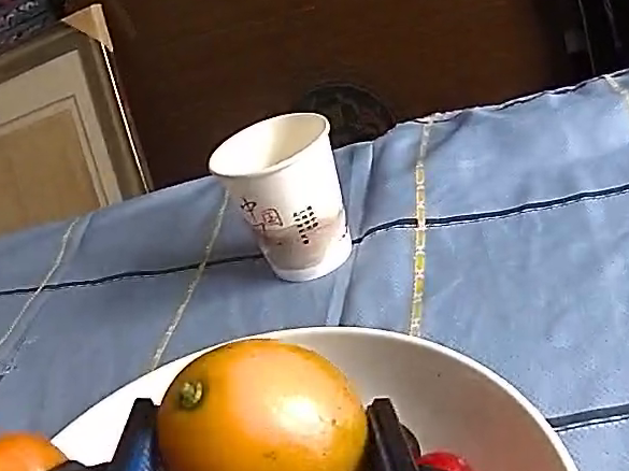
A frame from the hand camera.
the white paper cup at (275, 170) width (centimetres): 6.0
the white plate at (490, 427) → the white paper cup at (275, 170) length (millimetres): 182
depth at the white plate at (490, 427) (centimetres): 23.7
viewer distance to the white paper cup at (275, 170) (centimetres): 35.6
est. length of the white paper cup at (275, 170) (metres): 0.102
